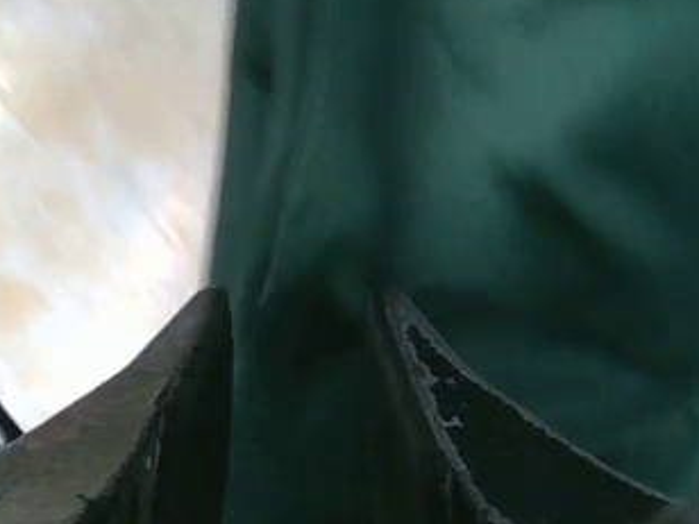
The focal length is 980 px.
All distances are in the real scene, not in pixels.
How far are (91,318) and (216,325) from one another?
4.09 inches

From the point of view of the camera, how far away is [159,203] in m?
0.198

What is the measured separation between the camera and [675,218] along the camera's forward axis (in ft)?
0.441

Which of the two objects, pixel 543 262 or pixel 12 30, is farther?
pixel 12 30

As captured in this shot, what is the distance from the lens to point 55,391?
9.31 inches

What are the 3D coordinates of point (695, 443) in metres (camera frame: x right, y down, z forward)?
(0.050, 0.026, 0.147)

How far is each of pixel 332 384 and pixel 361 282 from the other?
17 mm

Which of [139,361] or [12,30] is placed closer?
[139,361]

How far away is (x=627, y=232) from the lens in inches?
5.39

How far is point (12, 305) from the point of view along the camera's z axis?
0.236m

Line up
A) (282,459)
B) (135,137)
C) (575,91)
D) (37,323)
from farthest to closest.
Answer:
1. (37,323)
2. (135,137)
3. (282,459)
4. (575,91)

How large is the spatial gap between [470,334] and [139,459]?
77 millimetres

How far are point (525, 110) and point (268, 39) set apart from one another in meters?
0.044

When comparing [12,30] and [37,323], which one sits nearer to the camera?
[12,30]

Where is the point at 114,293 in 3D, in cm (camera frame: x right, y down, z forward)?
(-5.1, 0.7, 21.4)

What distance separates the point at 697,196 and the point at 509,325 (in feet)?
0.113

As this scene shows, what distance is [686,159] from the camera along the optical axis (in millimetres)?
131

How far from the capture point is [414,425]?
0.095 metres

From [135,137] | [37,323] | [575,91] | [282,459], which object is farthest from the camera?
[37,323]

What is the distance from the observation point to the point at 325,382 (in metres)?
0.160

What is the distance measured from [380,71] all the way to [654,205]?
45 mm

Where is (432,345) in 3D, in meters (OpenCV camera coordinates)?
(0.010, 0.010, 0.119)

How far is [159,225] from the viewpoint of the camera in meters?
0.200
